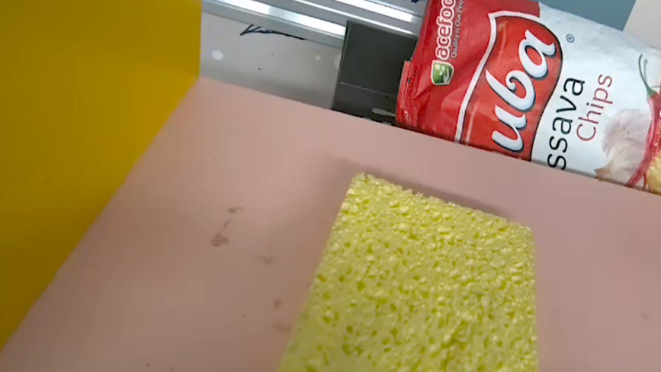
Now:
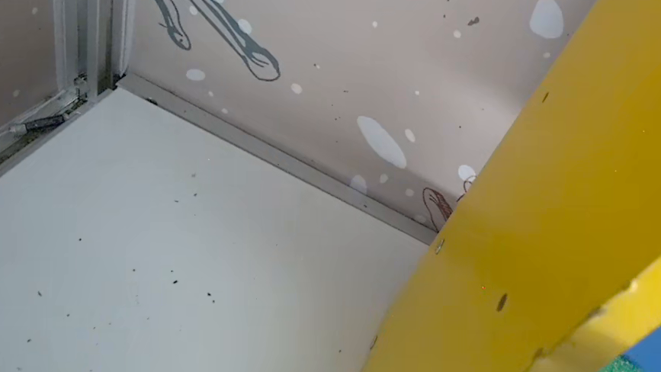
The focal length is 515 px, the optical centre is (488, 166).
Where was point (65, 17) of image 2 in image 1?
out of view
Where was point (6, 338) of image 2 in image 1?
out of view
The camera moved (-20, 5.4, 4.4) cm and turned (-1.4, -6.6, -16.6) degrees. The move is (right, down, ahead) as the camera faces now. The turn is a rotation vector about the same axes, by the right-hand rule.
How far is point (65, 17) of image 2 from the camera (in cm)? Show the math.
Match in image 1: out of view, so can't triangulate
Depth ≈ 44.3 cm
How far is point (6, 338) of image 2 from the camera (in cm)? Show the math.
Match in image 1: out of view, so can't triangulate
Depth ≈ 31.9 cm
